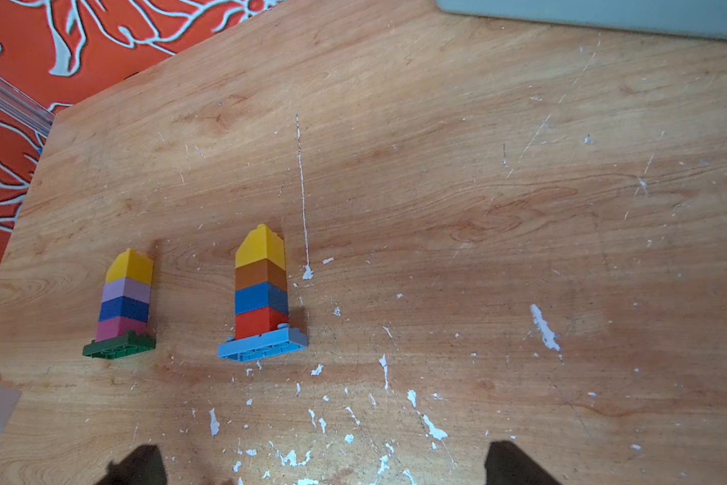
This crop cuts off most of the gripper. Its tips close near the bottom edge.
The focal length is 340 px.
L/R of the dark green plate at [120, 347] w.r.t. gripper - left
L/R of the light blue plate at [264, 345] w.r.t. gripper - left
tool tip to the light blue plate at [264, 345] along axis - 5.6 inches
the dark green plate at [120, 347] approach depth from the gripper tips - 7.8 inches
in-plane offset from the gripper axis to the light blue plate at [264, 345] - 1.8 inches to the left; 3.0 inches down
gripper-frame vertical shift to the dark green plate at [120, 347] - 4.9 inches down
